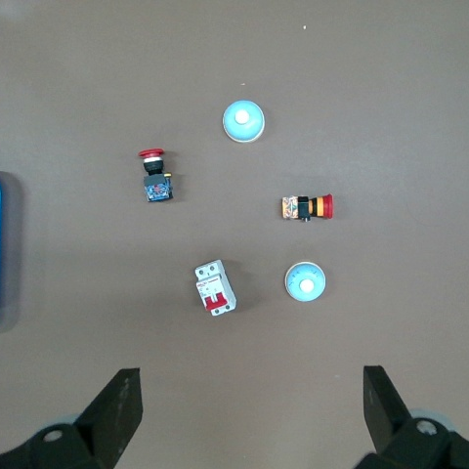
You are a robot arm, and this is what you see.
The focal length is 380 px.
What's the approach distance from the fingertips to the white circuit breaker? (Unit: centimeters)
37.9 centimetres
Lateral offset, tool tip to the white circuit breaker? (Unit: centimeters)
left by 7.2 centimetres
